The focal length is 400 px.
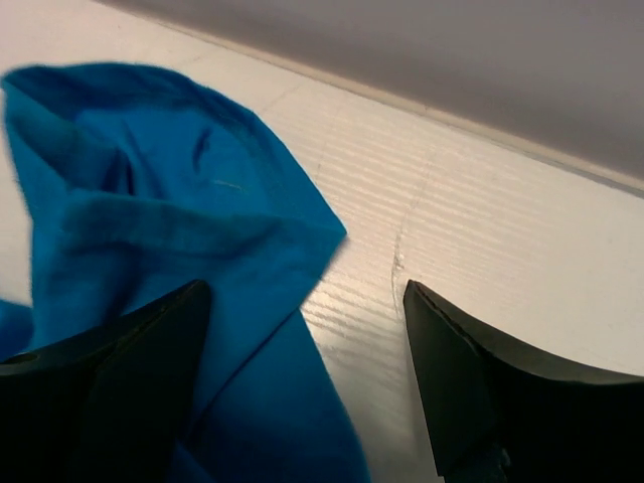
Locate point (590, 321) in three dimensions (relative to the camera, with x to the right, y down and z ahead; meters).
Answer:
(0.100, 0.028, 0.145)

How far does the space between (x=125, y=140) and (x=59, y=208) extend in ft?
0.16

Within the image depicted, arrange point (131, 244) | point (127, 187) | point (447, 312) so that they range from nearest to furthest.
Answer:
1. point (447, 312)
2. point (131, 244)
3. point (127, 187)

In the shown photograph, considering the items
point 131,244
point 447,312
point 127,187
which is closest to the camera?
point 447,312

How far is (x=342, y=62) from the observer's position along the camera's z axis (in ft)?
0.60

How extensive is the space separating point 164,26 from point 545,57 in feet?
0.58

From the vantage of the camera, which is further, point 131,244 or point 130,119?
point 130,119

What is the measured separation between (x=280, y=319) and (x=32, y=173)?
0.315ft

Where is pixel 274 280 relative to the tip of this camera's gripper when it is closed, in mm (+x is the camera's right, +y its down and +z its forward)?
(-12, -4, 2)

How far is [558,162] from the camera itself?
0.17 meters

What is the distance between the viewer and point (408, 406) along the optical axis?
141mm

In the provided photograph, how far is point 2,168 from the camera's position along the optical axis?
0.18 metres

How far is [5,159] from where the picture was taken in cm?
18.2

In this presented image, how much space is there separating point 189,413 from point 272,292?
5.0 centimetres

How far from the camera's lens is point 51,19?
0.670 feet

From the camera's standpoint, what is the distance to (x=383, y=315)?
0.494 feet

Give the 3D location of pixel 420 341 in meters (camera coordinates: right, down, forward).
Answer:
(0.031, 0.030, 0.126)

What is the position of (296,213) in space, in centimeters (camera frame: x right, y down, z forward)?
(-1.0, -1.4, 16.0)

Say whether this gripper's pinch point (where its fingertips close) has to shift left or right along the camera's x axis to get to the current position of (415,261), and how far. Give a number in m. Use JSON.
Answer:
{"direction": "right", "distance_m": 0.043}

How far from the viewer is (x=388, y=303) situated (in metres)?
0.15

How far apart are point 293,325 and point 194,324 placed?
36mm

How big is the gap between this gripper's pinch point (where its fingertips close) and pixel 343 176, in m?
0.05

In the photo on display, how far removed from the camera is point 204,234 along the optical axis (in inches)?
5.71

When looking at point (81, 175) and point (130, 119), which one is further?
point (130, 119)

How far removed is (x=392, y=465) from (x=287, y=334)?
0.06 m

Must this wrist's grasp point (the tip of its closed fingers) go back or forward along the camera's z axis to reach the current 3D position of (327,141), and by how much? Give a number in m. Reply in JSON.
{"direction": "forward", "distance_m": 0.024}

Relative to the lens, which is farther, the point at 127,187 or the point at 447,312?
the point at 127,187
